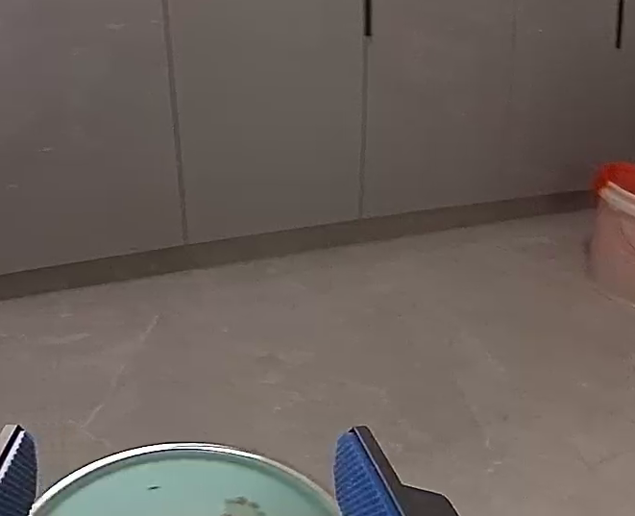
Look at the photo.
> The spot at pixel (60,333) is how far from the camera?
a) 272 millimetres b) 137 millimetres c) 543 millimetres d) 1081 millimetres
d) 1081 millimetres
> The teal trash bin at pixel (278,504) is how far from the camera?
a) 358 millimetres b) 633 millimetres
a) 358 millimetres
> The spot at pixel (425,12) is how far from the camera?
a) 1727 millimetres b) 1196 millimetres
b) 1196 millimetres
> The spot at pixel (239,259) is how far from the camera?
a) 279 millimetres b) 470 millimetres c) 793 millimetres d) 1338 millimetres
d) 1338 millimetres
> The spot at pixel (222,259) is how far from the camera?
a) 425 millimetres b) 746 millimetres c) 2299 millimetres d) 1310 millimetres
d) 1310 millimetres
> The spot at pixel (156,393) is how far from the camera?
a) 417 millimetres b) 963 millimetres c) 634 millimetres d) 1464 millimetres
b) 963 millimetres
